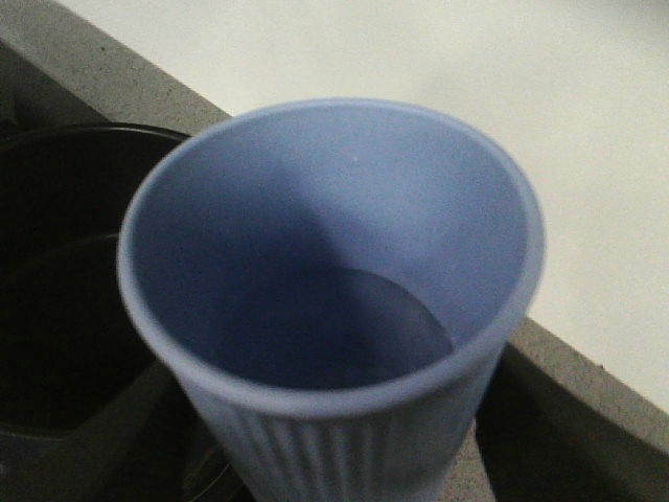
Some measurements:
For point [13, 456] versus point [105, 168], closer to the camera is point [13, 456].
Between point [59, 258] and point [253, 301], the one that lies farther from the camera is point [59, 258].
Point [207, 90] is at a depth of fifty-five centimetres.
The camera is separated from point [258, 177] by fourteen centimetres.
